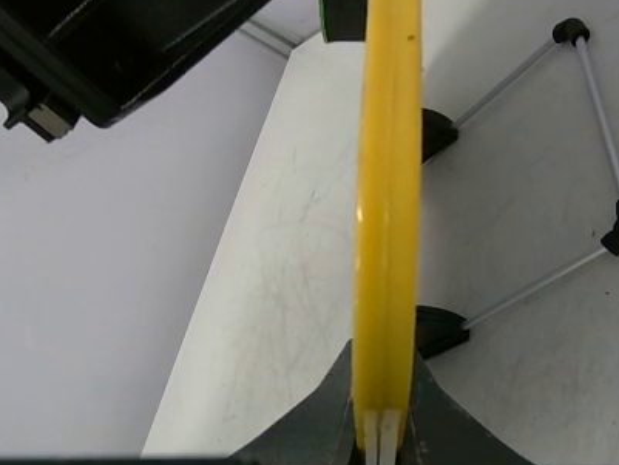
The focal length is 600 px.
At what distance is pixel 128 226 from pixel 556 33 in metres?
0.63

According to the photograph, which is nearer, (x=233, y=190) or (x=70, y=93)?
(x=70, y=93)

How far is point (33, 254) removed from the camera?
31.17 inches

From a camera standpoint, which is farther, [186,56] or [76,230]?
[76,230]

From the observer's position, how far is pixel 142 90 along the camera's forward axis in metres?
0.17

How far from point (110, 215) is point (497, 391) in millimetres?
655

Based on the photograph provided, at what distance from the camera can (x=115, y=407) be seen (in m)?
0.83

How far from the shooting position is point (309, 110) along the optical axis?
709 millimetres

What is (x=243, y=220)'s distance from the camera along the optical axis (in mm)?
790

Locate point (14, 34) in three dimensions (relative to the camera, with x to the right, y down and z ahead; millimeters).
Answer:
(-69, -46, 155)

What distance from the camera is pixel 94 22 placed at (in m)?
0.16

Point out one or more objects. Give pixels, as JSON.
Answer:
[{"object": "wire stand", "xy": [604, 119]}]

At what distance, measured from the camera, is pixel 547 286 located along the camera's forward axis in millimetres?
279

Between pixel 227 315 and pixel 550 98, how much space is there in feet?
1.51

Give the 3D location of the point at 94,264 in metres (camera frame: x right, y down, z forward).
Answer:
(-0.276, 0.044, 0.820)

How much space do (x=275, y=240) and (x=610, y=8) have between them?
1.322ft

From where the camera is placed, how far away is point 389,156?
7.3cm

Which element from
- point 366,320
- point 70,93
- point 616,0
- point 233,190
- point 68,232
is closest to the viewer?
point 366,320
